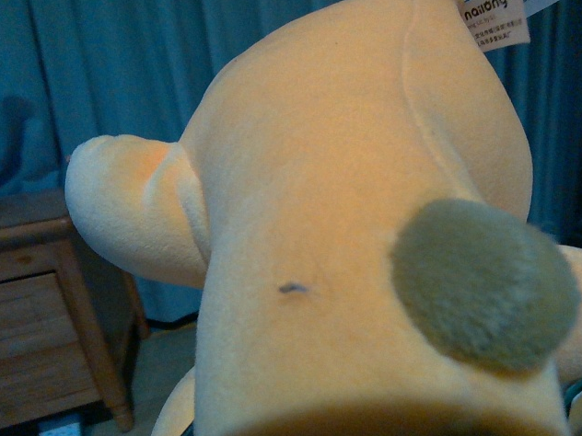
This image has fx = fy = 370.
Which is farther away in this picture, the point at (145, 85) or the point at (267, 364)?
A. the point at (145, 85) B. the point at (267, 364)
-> A
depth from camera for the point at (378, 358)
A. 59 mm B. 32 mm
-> A
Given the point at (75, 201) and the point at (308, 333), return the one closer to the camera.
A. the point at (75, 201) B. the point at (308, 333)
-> B
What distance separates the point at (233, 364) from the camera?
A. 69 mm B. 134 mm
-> A
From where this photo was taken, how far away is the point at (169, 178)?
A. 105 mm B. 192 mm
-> A
